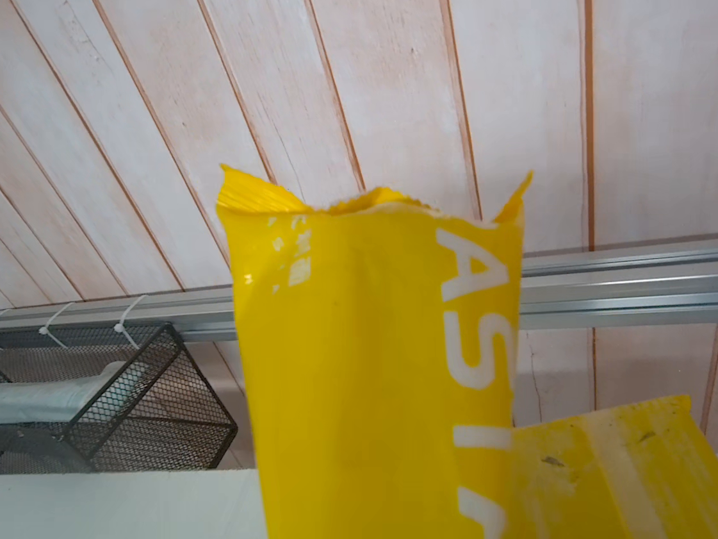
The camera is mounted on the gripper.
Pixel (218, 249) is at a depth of 37 cm.
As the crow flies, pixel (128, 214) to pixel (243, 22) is 20 cm.
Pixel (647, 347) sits 29 cm from the camera.
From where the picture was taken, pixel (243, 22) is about 27 cm away.
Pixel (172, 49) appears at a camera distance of 30 cm.
